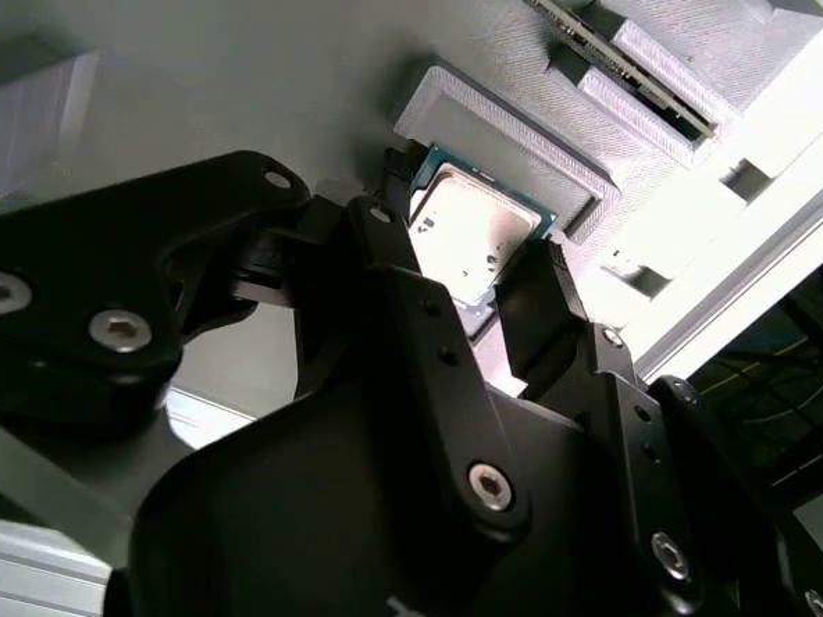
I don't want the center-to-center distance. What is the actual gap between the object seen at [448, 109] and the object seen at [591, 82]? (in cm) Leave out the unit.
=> 1.1
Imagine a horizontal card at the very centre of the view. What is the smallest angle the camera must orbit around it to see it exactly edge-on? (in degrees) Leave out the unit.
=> 55
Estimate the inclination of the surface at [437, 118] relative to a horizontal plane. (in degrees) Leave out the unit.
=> 3
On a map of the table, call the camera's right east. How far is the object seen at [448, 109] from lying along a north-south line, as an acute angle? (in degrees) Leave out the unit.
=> 57
